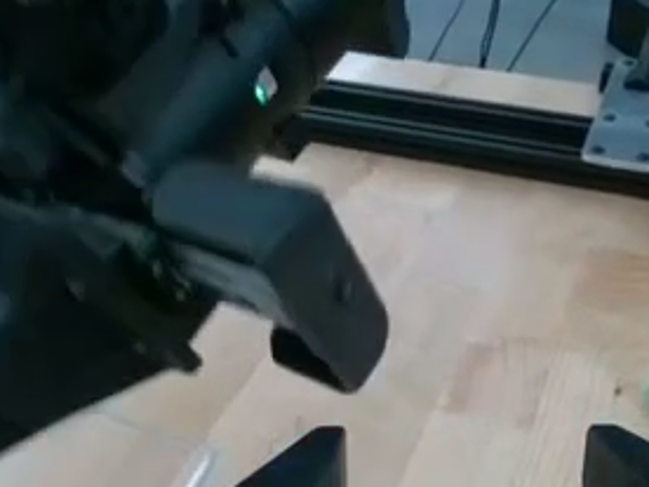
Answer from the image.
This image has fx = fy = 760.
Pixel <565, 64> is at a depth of 2.745 metres.
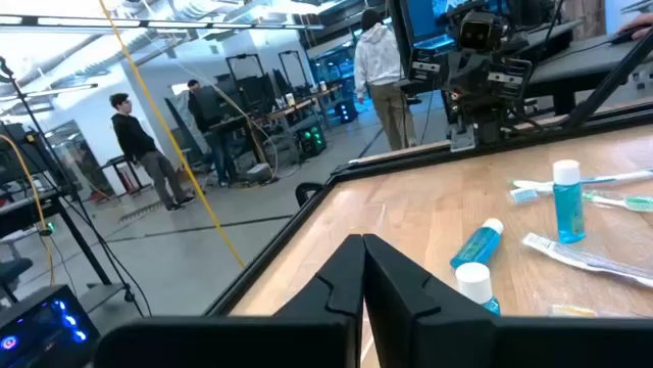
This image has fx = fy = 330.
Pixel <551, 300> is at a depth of 0.297 metres.
